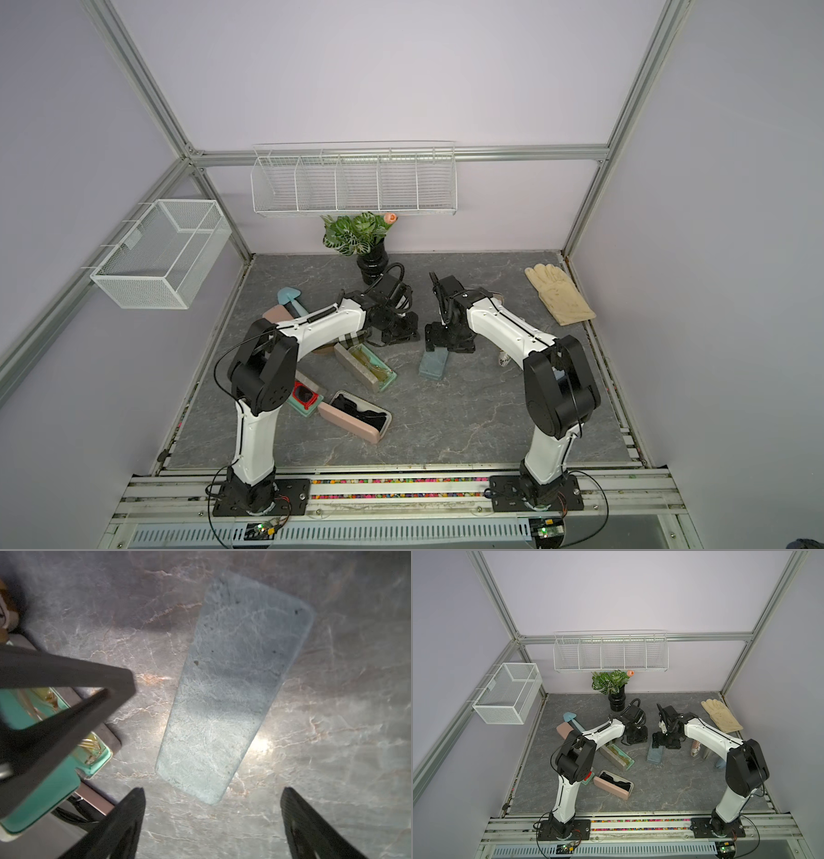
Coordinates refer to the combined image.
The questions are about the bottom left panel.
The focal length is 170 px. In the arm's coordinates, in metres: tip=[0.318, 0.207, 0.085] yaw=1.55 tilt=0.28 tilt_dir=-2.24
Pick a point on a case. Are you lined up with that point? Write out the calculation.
Case: pixel (230, 689)
Where the gripper would land: (229, 734)
Offset right in the image ~ -0.001 m
Offset up in the image ~ 0.041 m
Image right, in the arm's axes = (cos(yaw), sin(yaw)) = (cos(1.55), sin(1.55)) = (0.021, 1.000)
Image up, in the arm's axes = (-sin(yaw), cos(yaw)) = (-1.000, 0.021)
Move = offset right * image right + offset up * image up = -0.001 * (0.021, 1.000) + 0.041 * (-1.000, 0.021) = (-0.041, 0.000) m
New position = tip + move = (0.318, 0.207) + (-0.041, 0.000) = (0.277, 0.207) m
Length of the move = sqrt((-0.041)**2 + 0.000**2) = 0.041 m
Lined up (within 0.02 m)? 0.041 >= 0.02, so no
